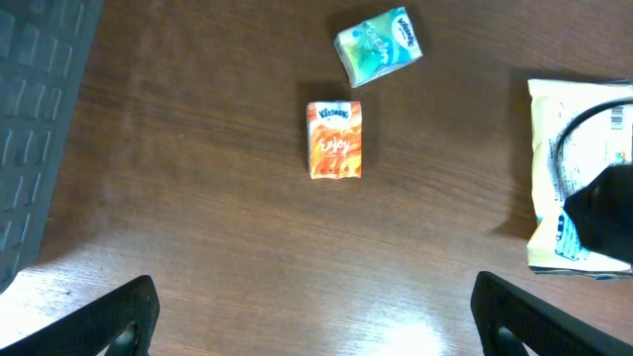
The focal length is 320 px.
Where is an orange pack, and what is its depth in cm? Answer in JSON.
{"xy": [334, 117], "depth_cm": 30.8}
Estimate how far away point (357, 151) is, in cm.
31.3
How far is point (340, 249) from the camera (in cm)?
35.1
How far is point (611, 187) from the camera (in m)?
0.213
